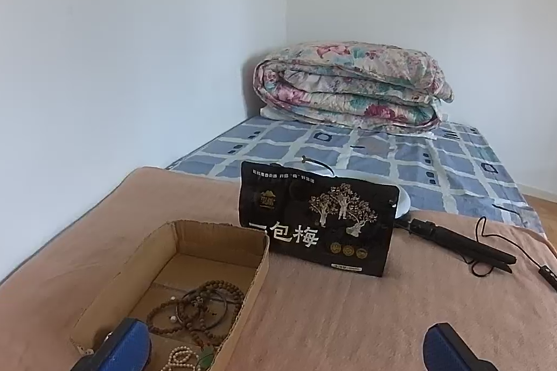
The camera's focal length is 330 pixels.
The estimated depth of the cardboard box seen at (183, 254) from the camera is 51.7 centimetres.
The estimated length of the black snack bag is 23.5 centimetres.
